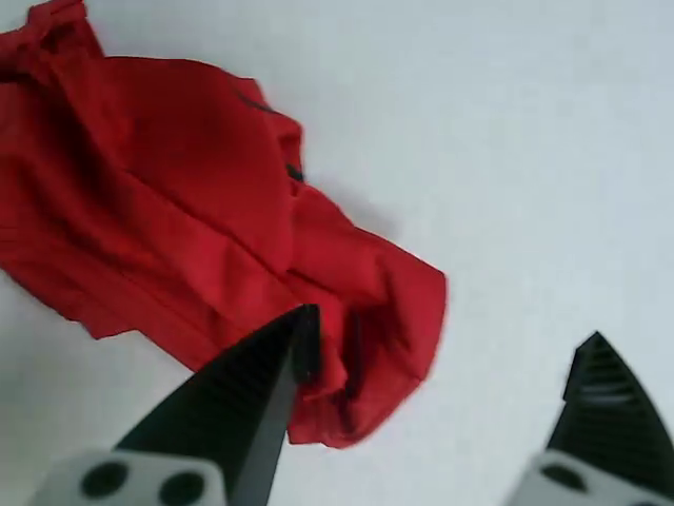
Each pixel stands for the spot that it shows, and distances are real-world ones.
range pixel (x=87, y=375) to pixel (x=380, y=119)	20 cm
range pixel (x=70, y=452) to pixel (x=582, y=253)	29 cm
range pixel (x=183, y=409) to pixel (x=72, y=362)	18 cm
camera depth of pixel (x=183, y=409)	9 cm
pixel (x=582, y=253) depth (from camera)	26 cm
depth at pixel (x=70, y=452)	24 cm
